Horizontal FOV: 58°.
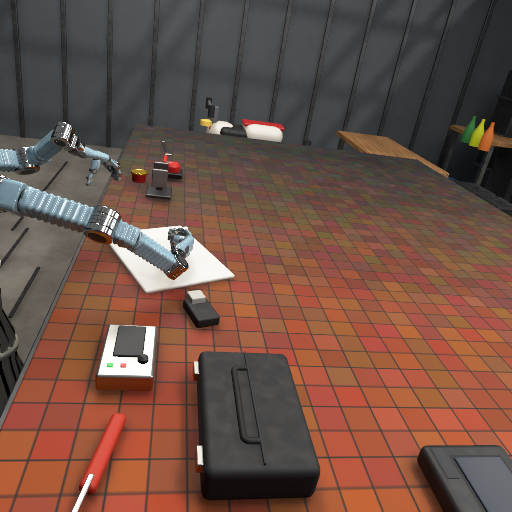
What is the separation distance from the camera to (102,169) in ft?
18.059

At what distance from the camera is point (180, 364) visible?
1281mm

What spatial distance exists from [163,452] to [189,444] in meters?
0.061

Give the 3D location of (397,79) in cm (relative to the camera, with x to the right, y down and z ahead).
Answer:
(200.1, -249.7, 653.8)

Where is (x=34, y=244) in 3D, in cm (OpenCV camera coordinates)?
(-173.2, -9.0, 361.5)

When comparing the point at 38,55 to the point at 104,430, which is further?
the point at 38,55

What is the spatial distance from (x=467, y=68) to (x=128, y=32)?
469.4 centimetres

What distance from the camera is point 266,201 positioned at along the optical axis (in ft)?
8.610

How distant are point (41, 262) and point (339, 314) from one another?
2.561 meters

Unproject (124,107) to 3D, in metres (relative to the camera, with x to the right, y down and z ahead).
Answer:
(-1.765, -1.993, 6.204)

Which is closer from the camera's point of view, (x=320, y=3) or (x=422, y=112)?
(x=320, y=3)

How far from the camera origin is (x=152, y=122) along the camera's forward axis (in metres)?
6.304

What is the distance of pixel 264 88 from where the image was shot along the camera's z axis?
6.343m

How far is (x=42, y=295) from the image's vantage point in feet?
9.915

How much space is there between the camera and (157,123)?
20.856 feet

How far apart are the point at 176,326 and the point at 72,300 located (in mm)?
349

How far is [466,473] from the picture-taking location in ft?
3.316

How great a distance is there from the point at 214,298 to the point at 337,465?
2.391 ft

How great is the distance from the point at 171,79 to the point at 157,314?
5353mm

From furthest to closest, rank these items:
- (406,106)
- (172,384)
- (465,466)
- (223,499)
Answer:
(406,106) → (172,384) → (465,466) → (223,499)

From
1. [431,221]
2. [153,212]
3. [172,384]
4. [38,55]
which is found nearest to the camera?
[172,384]

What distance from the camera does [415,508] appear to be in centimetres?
98.8
